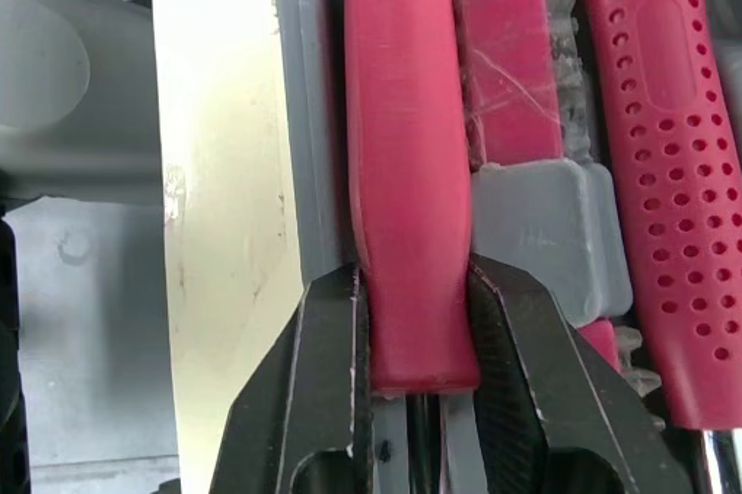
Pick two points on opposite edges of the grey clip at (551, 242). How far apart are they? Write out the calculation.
Physical size ~ 2.5 cm
Edges: (482, 255), (620, 230)
Size in the image = sqrt((620 - 482)**2 + (255 - 230)**2) = 140 px
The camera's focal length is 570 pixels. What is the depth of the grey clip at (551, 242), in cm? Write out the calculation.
Depth = focal length * physical size / size in the image = 570 * 2.5 / 140 = 10.2 cm
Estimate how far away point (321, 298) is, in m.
0.083
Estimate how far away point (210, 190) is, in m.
0.130
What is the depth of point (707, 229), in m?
0.094
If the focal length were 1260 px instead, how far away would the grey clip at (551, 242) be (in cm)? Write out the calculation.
Depth = focal length * physical size / size in the image = 1260 * 2.5 / 140 = 22.5 cm
